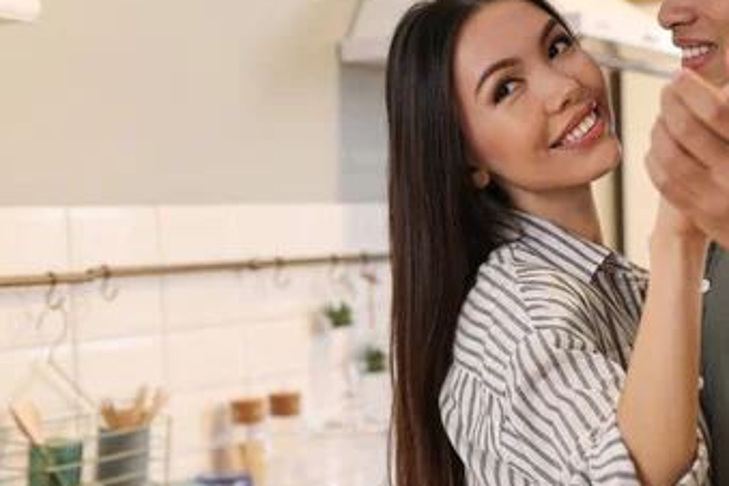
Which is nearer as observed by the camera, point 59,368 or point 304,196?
point 59,368

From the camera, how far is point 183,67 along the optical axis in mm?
2472

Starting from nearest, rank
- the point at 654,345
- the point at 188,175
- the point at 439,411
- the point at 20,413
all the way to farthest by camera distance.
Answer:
the point at 654,345
the point at 439,411
the point at 20,413
the point at 188,175

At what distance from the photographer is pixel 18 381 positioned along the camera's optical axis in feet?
7.09

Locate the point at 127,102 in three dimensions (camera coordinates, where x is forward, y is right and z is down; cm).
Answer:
(238, -38, -23)

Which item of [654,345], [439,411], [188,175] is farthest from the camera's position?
[188,175]

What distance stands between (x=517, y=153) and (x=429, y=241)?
0.11 m

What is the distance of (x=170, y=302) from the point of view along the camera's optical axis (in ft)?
7.95

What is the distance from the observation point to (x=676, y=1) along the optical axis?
1.25m

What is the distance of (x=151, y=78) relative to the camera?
95.1 inches

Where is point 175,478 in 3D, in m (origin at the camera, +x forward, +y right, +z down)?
(2.42, -0.31, 0.39)

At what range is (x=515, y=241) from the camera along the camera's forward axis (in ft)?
4.13

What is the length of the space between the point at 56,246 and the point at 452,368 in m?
1.16

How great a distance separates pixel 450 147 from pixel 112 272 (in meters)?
1.11

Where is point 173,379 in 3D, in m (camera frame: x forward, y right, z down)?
(2.42, -0.31, 0.22)

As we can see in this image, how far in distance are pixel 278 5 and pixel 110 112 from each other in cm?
48

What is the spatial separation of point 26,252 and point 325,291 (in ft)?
2.36

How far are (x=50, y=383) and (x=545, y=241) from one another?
1.16m

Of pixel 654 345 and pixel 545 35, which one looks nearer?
pixel 654 345

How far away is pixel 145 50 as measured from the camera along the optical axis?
7.90 ft

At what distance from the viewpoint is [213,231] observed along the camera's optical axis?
251 centimetres

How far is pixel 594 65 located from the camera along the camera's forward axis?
129 cm
